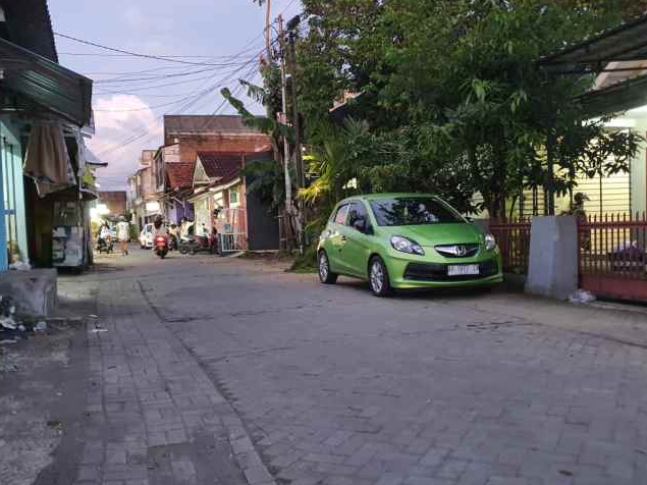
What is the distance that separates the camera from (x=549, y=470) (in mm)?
3556

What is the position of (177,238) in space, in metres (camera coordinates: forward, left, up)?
(36.57, 7.96, 0.20)

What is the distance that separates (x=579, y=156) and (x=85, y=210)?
647 inches

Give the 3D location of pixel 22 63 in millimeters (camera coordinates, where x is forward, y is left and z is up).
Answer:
(8041, 3621, 2154)

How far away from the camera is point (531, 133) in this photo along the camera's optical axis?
10.3 meters

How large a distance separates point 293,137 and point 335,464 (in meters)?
16.9

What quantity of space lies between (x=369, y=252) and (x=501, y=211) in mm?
3637

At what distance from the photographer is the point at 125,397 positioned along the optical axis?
5184 millimetres

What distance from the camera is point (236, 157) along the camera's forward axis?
37.1 metres

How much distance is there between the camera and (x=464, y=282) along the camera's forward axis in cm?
1005

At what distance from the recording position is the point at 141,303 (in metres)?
11.5

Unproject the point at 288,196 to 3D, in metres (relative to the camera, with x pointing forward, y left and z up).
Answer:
(20.08, 1.04, 1.38)

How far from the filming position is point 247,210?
27180 mm

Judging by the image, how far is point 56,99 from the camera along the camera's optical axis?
385 inches

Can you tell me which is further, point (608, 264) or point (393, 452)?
point (608, 264)

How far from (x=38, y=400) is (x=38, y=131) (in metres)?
7.87

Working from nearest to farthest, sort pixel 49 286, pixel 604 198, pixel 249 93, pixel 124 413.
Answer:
pixel 124 413, pixel 49 286, pixel 604 198, pixel 249 93

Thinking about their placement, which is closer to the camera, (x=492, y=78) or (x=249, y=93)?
(x=492, y=78)

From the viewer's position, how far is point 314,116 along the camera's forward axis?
18918 mm

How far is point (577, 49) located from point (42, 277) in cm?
767

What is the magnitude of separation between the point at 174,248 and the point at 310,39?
20883 millimetres

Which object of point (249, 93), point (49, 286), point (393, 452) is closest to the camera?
point (393, 452)
